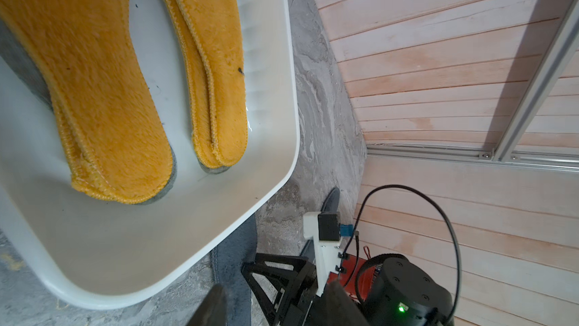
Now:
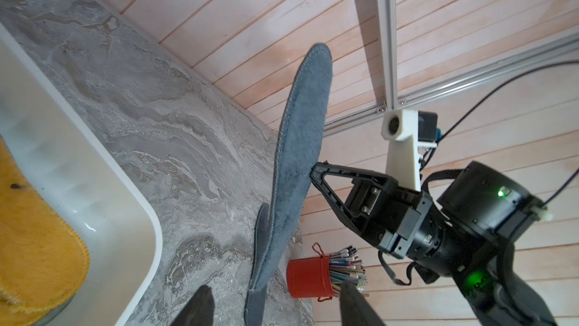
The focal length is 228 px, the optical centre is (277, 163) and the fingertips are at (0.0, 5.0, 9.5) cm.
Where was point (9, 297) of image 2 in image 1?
[214, 141]
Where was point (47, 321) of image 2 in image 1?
[218, 172]
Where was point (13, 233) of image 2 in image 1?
[230, 100]
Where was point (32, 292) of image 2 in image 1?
[223, 146]
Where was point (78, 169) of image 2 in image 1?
[267, 79]
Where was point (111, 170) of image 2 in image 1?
[291, 94]
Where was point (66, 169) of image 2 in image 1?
[258, 75]
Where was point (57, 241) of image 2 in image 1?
[240, 121]
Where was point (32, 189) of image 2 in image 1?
[243, 78]
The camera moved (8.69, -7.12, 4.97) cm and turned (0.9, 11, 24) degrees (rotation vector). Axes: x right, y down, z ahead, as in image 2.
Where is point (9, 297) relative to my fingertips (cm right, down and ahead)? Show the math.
In image 1: (214, 141)
Lens distortion: small
Corrected for the turn = (214, 141) rotated by (-0.9, -11, -24) degrees = (162, 182)
Parallax in x = 162 − 9 = 153 px
Pixels from centre = 162 − 277 = -115 px
Depth = (focal length × move right − pixels from centre × move ahead) / parallax = (228 × 8.69 − (-115) × 4.97) / 153 = (1981.32 − (-571.55)) / 153 = 2552.87 / 153 = 16.7 cm
Right of the camera ≈ -19.8 cm
Down from the camera ≈ 9.2 cm
Offset = (right, down, depth) − fingertips = (-19.8, 9.2, 16.7) − (0.0, 5.0, 9.5) = (-19.8, 4.2, 7.2) cm
If I closed now, would that point be between the fingertips? no
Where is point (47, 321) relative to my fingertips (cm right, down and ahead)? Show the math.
In image 1: (218, 172)
Lens distortion: small
Corrected for the turn = (218, 172) rotated by (-0.9, -11, -24) degrees = (180, 211)
Parallax in x = 180 − 47 = 133 px
Pixels from centre = 180 − 277 = -97 px
Depth = (focal length × move right − pixels from centre × move ahead) / parallax = (228 × 8.69 − (-97) × 4.97) / 133 = (1981.32 − (-482.09)) / 133 = 2463.41 / 133 = 18.5 cm
Right of the camera ≈ -18.8 cm
Down from the camera ≈ 12.0 cm
Offset = (right, down, depth) − fingertips = (-18.8, 12.0, 18.5) − (0.0, 5.0, 9.5) = (-18.8, 7.0, 9.0) cm
If I closed now, would that point be between the fingertips? no
